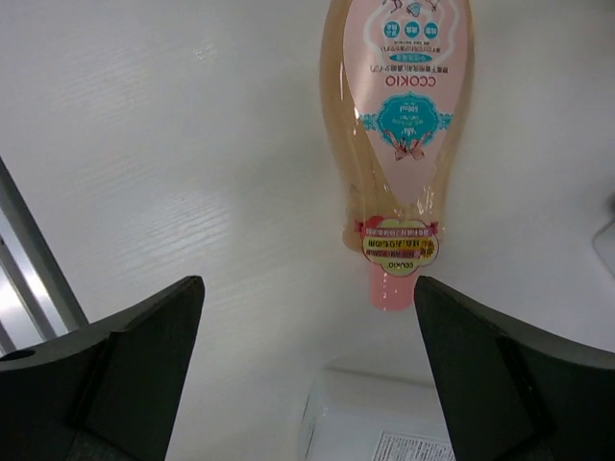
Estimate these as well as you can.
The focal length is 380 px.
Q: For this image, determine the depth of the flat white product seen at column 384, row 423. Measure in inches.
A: 9.7
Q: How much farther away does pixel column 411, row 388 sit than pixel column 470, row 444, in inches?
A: 7.2
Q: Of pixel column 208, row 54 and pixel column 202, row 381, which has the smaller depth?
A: pixel column 208, row 54
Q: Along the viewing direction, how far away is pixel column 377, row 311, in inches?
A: 10.9
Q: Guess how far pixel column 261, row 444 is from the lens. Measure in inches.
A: 11.5
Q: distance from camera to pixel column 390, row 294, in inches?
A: 9.1
